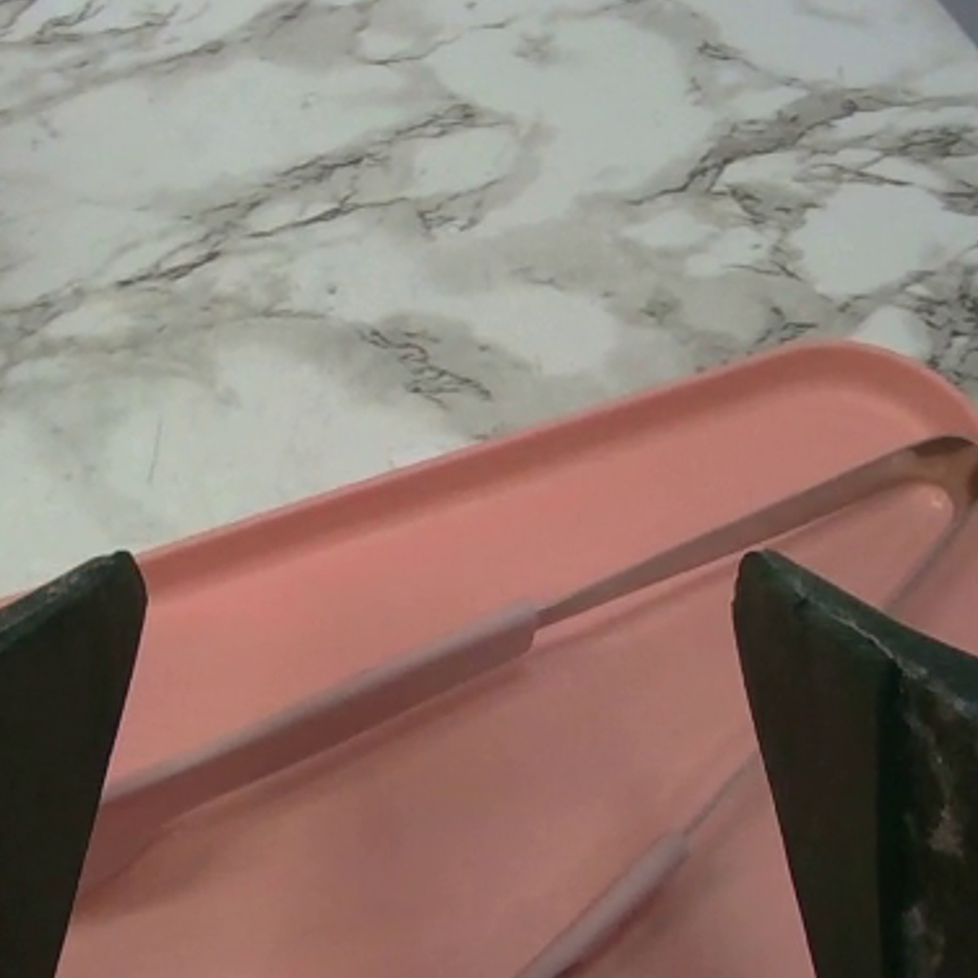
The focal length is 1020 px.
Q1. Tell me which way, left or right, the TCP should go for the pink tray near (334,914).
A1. Should be left.

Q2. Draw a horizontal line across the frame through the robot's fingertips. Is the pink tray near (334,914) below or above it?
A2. In the frame, the pink tray near (334,914) is below the robot's fingertips.

